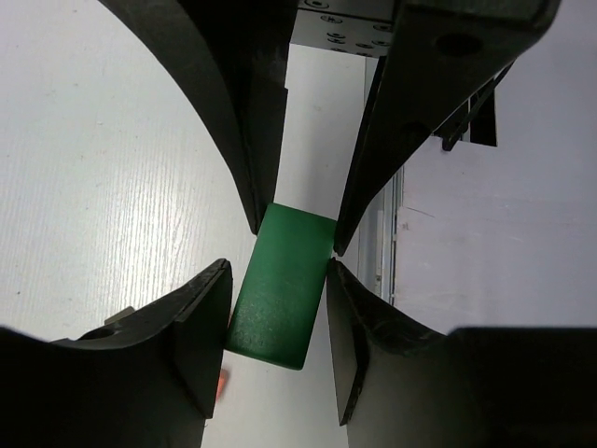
### Tell me which of the spot at (272, 286) and the spot at (119, 267) sits nearer to the lens.
The spot at (272, 286) is nearer.

### How much distance separates the camera from the green slab at (280, 289)?
The camera is 5.3 inches from the green slab at (280, 289).

### what is distance of the spot at (85, 192) to the camera
Looks like 14.5 inches.

### How distant is the spot at (272, 286) from the spot at (223, 301)?
Roughly 0.7 inches.

### How much farther from the viewer is the spot at (25, 56) than the spot at (223, 301)?
9.4 inches.

### How much distance separates the camera from the spot at (390, 65)?
Roughly 2.9 inches from the viewpoint.

### Looking at this photo, what's the depth of the spot at (375, 220)?
16.5 inches from the camera.

